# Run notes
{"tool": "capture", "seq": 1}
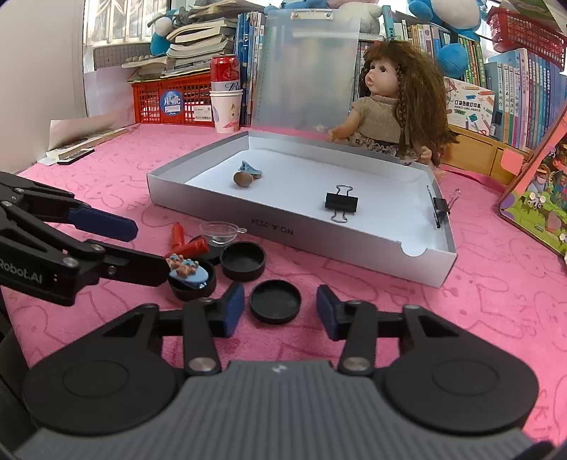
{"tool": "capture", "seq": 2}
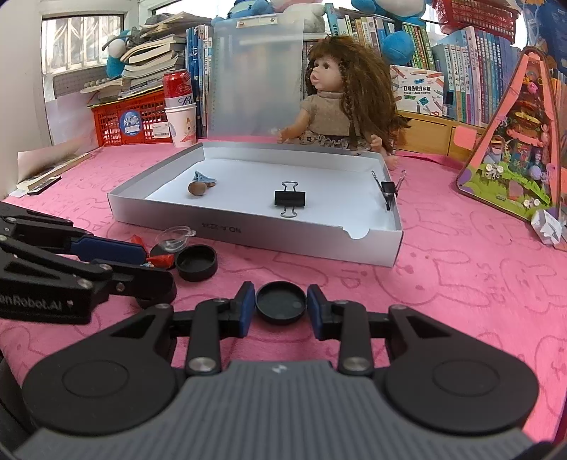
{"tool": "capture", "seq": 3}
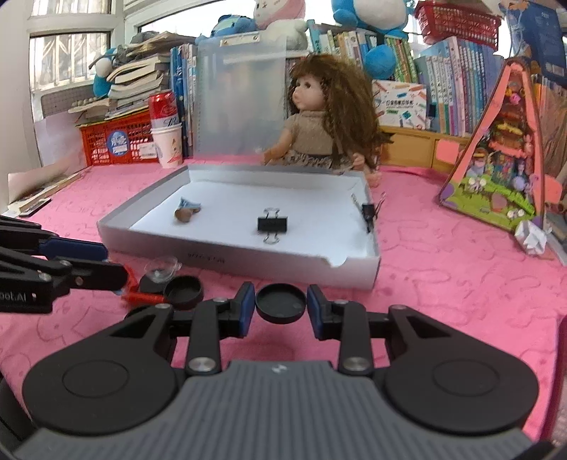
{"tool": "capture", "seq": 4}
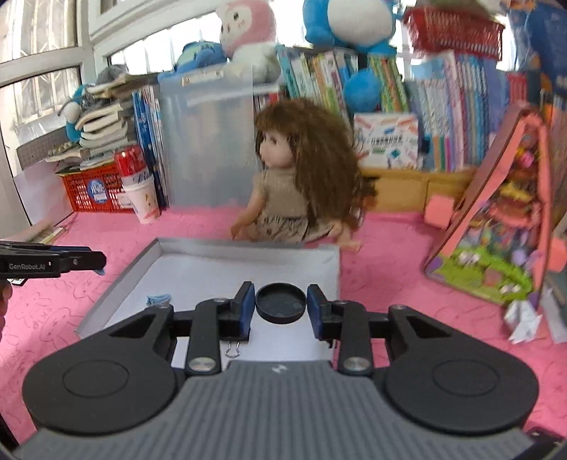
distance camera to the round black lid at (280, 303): 6.0 inches
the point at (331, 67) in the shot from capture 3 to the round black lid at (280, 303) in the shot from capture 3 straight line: 15.1 inches
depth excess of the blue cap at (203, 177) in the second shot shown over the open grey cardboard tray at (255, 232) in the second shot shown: 4.4 inches
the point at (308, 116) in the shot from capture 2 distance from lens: 17.7 inches
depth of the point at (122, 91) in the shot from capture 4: 18.7 inches
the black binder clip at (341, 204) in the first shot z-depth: 10.5 inches
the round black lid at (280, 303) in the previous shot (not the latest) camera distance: 6.0 inches
